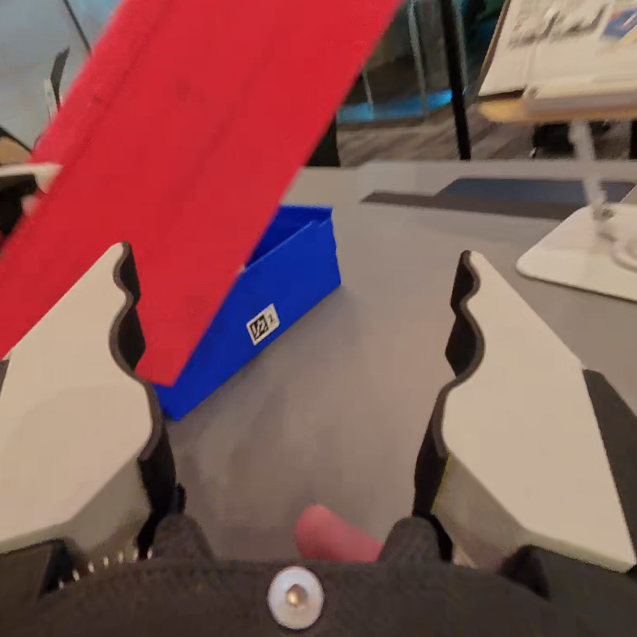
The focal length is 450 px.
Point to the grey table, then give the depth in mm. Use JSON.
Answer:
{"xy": [362, 378], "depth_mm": 433}

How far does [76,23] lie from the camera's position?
4300mm

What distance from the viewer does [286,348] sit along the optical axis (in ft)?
1.661

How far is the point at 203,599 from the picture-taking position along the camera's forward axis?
51mm

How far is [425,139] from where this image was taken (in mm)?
3318

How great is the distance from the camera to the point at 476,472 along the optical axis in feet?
0.230

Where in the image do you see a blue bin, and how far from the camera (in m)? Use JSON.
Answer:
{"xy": [280, 291], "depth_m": 0.503}

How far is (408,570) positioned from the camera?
0.181 feet

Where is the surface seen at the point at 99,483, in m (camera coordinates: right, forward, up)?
(-0.032, 0.065, -0.023)

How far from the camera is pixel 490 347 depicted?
0.094 metres

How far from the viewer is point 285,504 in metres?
0.347

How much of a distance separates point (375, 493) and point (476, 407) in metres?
0.276

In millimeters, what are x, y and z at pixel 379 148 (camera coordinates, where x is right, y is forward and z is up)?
(469, 3472, 1346)

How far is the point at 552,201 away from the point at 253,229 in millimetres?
519
